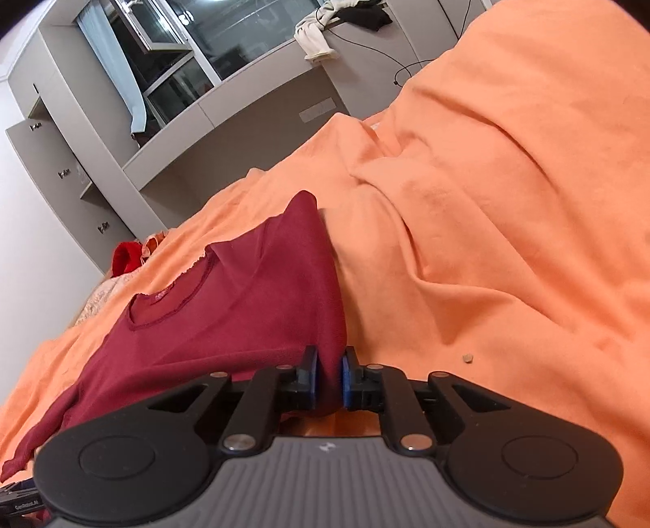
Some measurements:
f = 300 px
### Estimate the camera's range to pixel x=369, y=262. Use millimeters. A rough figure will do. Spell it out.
one hundred ninety-four millimetres

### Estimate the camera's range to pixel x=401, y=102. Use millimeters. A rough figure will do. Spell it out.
three hundred ninety-one millimetres

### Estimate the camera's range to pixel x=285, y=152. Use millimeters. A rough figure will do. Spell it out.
two thousand seventy-nine millimetres

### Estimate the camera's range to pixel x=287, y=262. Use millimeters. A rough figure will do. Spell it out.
two hundred eleven millimetres

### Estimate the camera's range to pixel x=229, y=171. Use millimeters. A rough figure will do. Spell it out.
two thousand one hundred forty-three millimetres

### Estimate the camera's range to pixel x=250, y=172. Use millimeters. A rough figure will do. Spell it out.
one thousand one hundred thirty-eight millimetres

